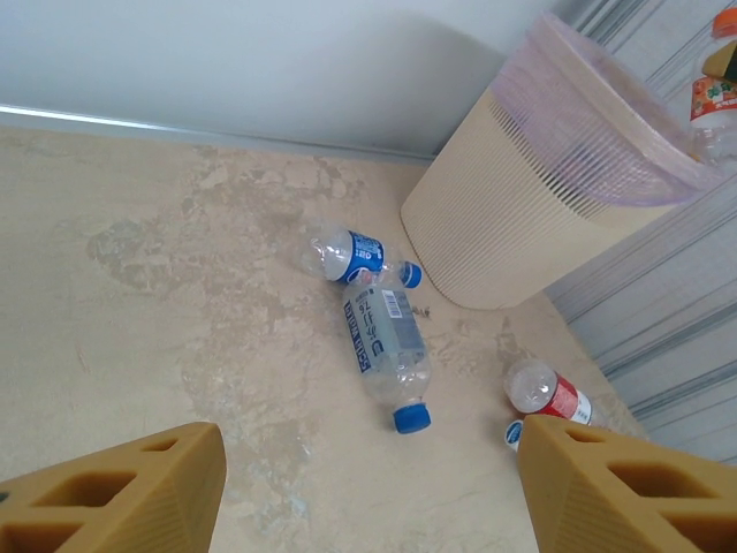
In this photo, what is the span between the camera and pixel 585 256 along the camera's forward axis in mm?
573

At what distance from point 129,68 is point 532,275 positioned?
1.802 ft

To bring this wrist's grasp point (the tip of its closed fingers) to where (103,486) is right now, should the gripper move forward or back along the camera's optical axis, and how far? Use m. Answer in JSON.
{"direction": "back", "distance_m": 0.022}

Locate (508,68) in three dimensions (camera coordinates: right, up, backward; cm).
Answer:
(16.4, 23.2, -50.5)

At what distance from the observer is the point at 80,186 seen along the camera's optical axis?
0.41 m

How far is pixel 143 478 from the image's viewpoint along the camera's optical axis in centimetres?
6.8

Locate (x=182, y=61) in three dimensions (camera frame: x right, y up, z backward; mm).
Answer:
(-221, 258, -542)

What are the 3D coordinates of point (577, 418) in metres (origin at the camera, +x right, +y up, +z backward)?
(0.242, -0.164, -0.504)

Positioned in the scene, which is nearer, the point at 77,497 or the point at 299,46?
the point at 77,497

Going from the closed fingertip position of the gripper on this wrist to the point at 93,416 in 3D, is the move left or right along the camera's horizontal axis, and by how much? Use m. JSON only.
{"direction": "left", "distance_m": 0.185}

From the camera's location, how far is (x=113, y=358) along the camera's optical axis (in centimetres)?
33.2

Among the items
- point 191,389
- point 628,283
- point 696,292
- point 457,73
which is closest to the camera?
point 191,389

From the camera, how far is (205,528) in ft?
0.28

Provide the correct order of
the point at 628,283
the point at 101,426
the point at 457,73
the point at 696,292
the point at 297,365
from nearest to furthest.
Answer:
the point at 101,426 → the point at 297,365 → the point at 696,292 → the point at 628,283 → the point at 457,73

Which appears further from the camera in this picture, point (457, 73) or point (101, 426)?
point (457, 73)

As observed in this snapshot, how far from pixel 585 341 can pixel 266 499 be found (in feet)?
2.17

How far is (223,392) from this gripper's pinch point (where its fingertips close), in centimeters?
29.8

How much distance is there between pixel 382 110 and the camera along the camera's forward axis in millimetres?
778

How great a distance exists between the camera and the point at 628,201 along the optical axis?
0.46 m

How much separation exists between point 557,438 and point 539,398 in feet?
1.50

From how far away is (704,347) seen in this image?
0.67 m

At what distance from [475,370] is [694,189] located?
308mm

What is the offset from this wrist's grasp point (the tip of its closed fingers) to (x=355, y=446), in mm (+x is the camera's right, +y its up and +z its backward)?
(-8, -119, -303)

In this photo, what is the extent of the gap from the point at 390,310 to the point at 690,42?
62.2cm

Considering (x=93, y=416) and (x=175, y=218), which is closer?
(x=93, y=416)

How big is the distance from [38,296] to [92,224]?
8.5 cm

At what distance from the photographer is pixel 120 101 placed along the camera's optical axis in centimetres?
54.7
